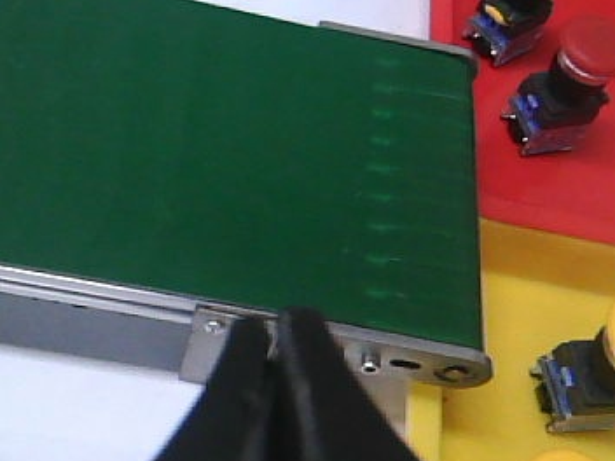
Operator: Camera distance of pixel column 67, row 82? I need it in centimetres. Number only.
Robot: 35.0
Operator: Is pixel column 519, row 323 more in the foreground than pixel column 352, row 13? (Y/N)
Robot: Y
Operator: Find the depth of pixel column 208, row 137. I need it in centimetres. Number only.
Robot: 35.3
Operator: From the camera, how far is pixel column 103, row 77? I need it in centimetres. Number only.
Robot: 35.6
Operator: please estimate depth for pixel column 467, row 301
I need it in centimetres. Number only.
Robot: 34.0
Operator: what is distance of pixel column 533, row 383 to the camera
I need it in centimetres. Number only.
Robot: 40.2
